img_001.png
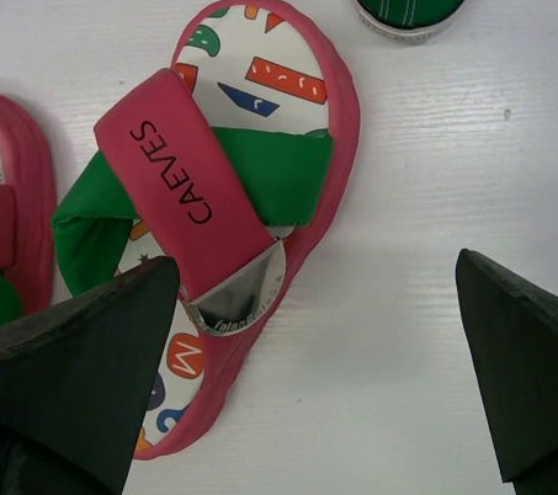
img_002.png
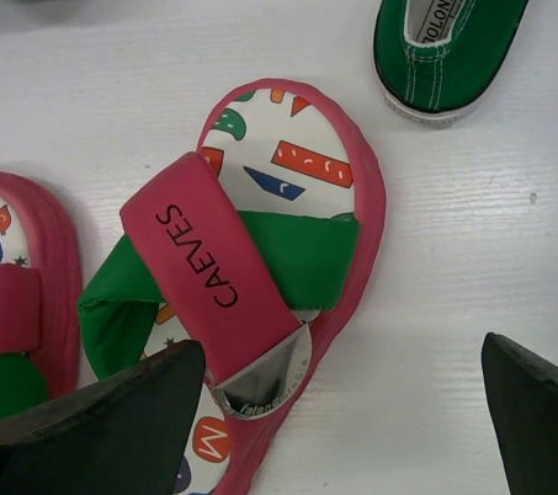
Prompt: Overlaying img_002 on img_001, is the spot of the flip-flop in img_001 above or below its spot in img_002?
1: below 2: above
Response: 2

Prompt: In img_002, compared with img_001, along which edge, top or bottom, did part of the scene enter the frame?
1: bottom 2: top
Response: 2

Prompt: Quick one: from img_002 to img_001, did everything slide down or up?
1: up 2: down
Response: 1

